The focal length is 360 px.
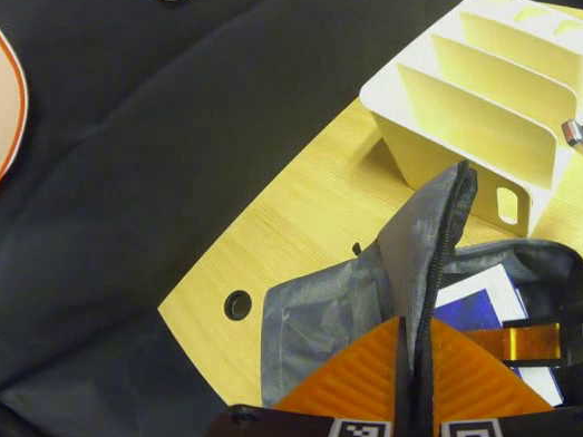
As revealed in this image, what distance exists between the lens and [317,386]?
0.100 meters

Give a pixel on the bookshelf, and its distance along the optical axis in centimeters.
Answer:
(492, 105), 34.5 centimeters

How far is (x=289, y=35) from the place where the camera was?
495 mm

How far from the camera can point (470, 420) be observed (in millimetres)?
67

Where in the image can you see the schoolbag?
[407, 282]

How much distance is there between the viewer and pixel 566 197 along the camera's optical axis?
38.4cm

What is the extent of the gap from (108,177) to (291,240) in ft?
1.029

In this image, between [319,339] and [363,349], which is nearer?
[363,349]

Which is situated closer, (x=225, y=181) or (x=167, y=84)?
(x=167, y=84)

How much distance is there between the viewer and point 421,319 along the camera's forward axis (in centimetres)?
12.1

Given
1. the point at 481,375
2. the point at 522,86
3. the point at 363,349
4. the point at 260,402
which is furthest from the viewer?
the point at 260,402

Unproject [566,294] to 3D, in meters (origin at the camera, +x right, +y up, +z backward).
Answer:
(0.304, -0.113, -0.311)

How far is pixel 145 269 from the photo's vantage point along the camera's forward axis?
59.0cm

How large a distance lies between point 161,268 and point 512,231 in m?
0.576

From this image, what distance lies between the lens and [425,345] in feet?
0.365

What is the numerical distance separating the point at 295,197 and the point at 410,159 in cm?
24.4

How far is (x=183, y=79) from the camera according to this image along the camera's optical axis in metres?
0.443

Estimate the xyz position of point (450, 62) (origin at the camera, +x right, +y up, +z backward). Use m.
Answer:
(0.220, 0.259, -0.433)

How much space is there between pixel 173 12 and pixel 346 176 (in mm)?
410
